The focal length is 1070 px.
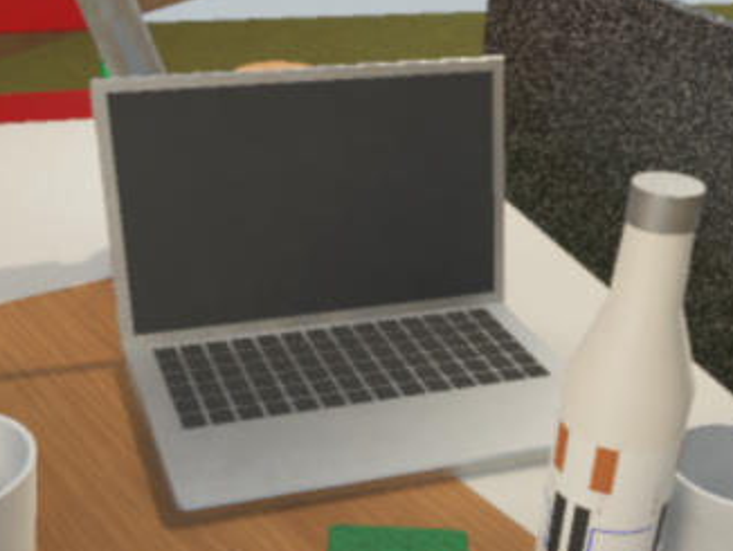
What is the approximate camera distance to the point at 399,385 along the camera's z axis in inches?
29.01

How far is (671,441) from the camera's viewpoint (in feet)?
1.61

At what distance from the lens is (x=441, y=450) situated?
66.6 centimetres

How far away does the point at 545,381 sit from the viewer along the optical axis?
0.75m

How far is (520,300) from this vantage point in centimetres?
90.2

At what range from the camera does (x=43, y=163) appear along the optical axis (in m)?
1.17

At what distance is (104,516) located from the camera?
1.998 feet

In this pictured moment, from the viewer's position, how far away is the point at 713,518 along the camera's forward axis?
0.53m
